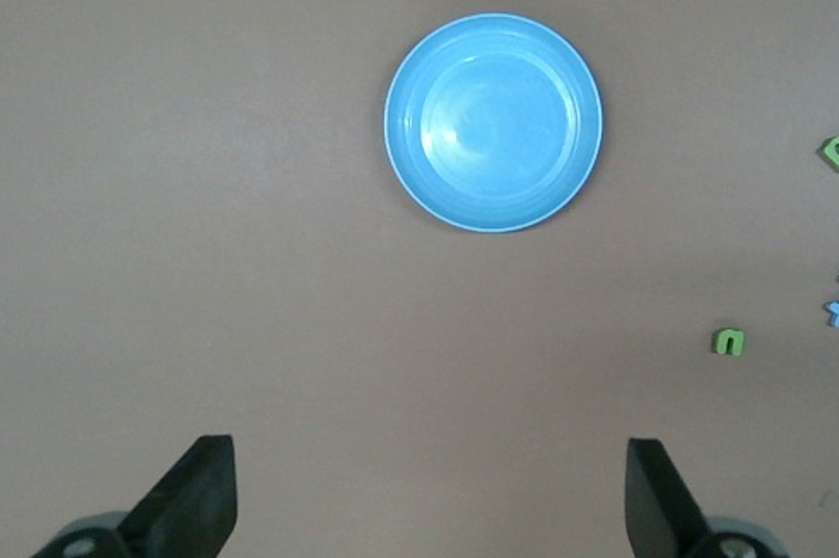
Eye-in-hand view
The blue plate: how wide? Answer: 19.9 cm
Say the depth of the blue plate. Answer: 62.4 cm
